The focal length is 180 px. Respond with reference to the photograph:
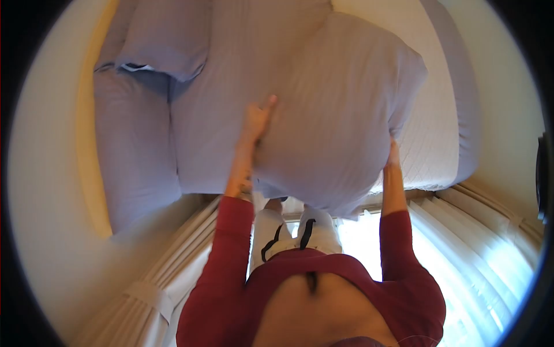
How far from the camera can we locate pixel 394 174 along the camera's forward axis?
386 mm

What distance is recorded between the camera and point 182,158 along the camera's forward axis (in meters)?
0.668

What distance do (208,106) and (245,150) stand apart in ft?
1.245

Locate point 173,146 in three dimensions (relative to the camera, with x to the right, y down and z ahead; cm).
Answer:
(-44.6, -13.3, 64.9)

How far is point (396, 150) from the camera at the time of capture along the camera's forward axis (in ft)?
1.262

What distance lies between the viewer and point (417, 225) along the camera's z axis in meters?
0.847

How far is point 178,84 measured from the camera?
1.956 feet

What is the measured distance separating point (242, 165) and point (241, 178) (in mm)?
28

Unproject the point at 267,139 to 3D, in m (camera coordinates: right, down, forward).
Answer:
(-0.024, -0.083, 0.383)

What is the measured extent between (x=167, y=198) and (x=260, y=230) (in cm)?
44.2

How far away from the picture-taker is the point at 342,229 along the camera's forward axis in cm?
107.5

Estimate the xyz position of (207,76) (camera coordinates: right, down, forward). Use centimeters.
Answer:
(-28.3, -40.0, 58.1)

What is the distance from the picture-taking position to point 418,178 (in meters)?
0.591

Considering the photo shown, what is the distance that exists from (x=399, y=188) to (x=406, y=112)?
0.690ft

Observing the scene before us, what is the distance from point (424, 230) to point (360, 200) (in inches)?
31.32

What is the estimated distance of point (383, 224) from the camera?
380 mm

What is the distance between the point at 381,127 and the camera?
1.135ft
